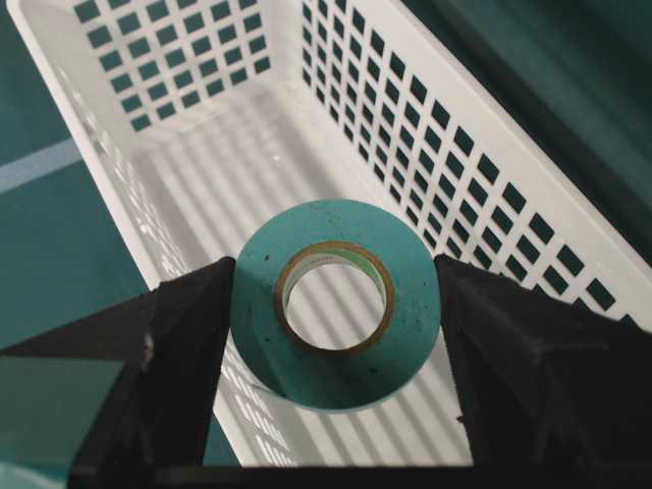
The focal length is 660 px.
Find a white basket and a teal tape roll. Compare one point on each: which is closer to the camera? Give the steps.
White basket: at (354, 106), depth ≈ 33.9 cm
Teal tape roll: at (354, 233), depth ≈ 16.2 cm
Compare the depths: 16.2 < 33.9
Closer: teal tape roll
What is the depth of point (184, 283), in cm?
13.1
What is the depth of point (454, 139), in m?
0.271
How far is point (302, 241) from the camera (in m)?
0.160
